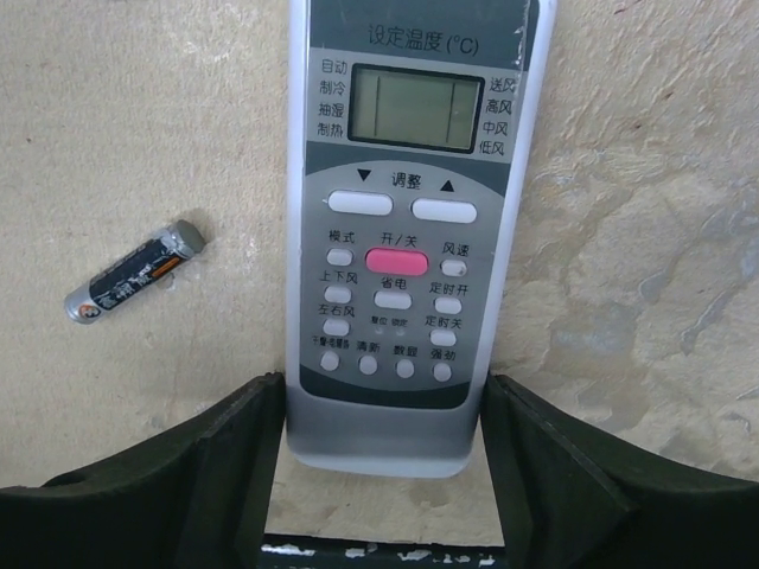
Q: fingertips—the white remote control at (415, 71) distance?
(A) 0.046 metres
(B) 0.084 metres
(C) 0.025 metres
A: B
Q: Sideways move to line up with the dark grey battery at (178, 242), please.
(A) left by 0.052 metres
(B) right by 0.052 metres
A: A
Q: What is the depth gap between the gripper fingertips and the dark grey battery at (178, 242), along the approach direction only?
(A) 0.017 metres
(B) 0.035 metres
A: A
